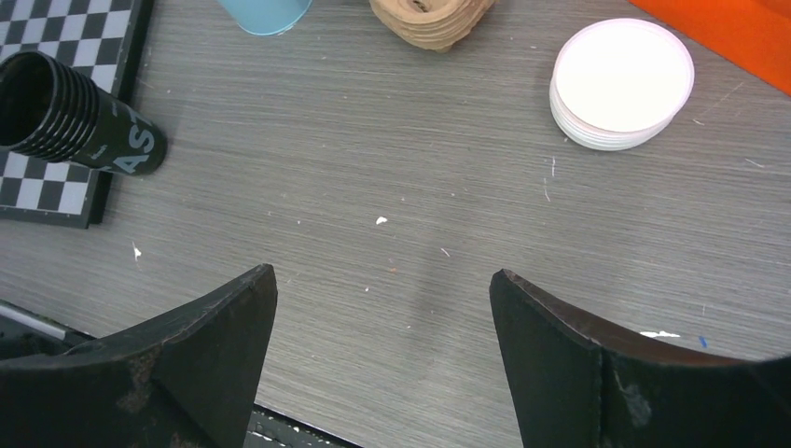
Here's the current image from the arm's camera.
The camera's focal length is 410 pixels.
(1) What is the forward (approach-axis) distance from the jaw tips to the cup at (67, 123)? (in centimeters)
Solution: 20.7 cm
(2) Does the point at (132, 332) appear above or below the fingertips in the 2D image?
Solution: below
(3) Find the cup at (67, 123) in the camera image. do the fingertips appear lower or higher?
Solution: lower
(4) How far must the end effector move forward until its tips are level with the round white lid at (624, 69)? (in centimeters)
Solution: 19.1 cm
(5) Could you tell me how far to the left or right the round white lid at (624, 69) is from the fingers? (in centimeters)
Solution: 17.2 cm right
